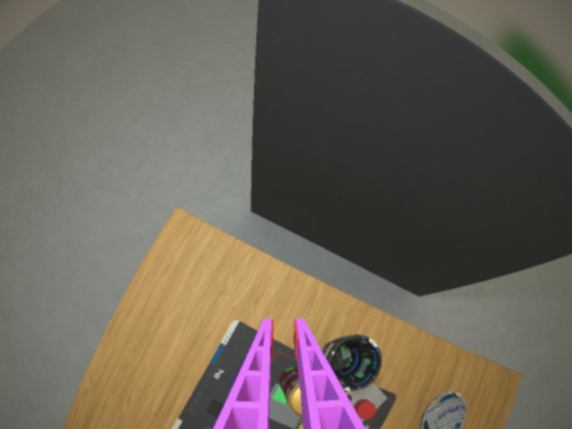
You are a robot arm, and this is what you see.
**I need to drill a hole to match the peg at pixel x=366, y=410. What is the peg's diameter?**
3.4 centimeters

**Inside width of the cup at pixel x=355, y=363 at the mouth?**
7.8 centimeters

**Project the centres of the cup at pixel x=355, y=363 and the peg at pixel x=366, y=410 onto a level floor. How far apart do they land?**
10.9 centimeters

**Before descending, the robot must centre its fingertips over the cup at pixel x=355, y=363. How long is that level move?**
15.0 centimeters

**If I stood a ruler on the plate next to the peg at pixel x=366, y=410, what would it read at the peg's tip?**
2.3 centimeters

